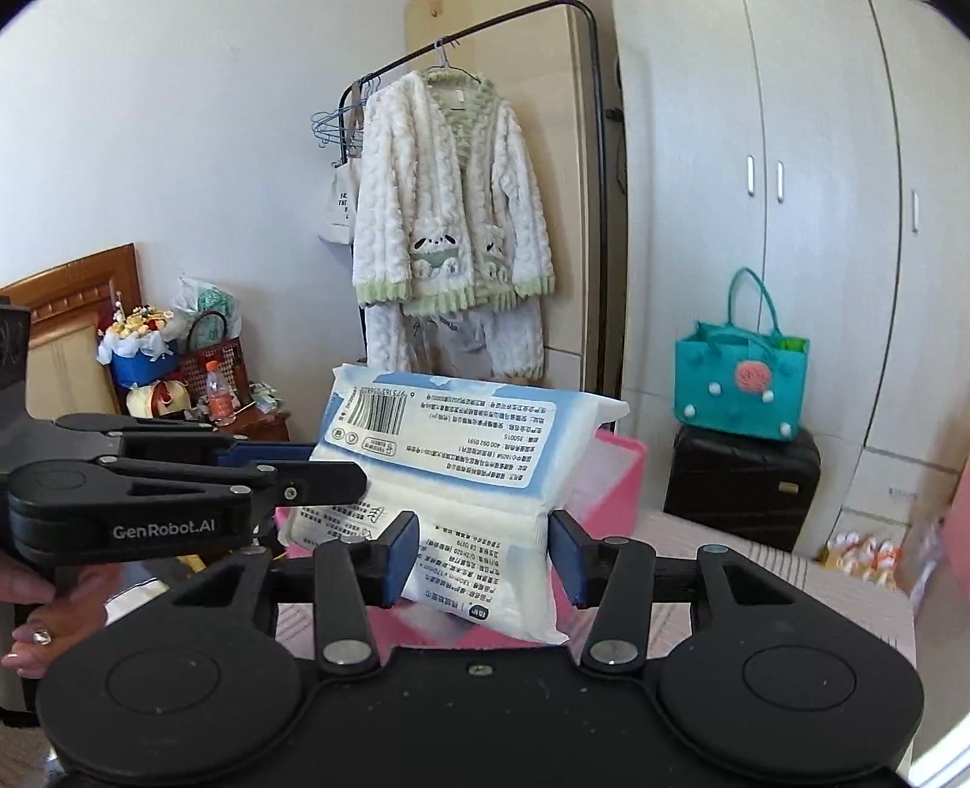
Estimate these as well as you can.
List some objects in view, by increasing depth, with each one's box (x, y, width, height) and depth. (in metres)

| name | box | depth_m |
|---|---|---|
| black suitcase | [664, 425, 157, 127] | 0.814 |
| teal felt bag | [674, 268, 136, 173] | 0.815 |
| white fluffy cardigan | [353, 70, 202, 245] | 0.975 |
| brown woven basket | [179, 310, 73, 96] | 1.145 |
| white tote bag | [320, 158, 40, 87] | 1.260 |

